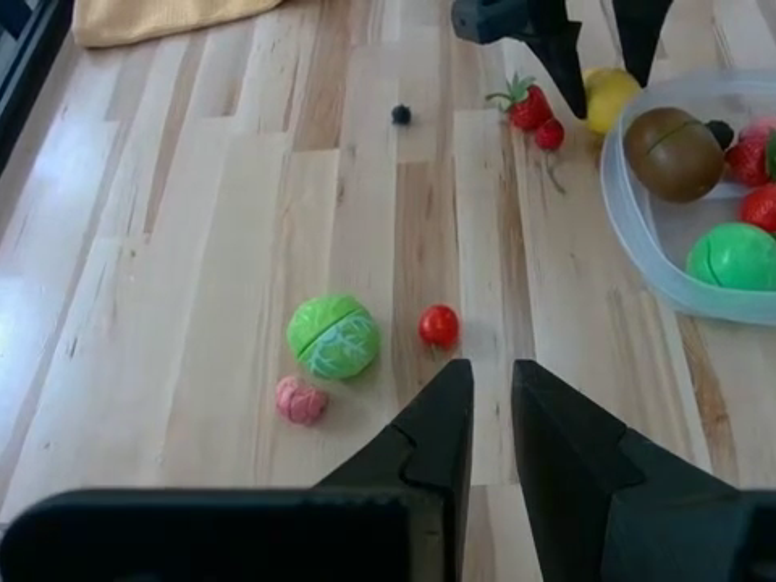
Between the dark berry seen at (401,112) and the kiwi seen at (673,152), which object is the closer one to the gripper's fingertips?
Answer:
The kiwi
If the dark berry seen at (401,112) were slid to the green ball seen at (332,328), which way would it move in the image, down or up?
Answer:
Down
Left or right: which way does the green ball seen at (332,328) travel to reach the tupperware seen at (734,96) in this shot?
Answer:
Right
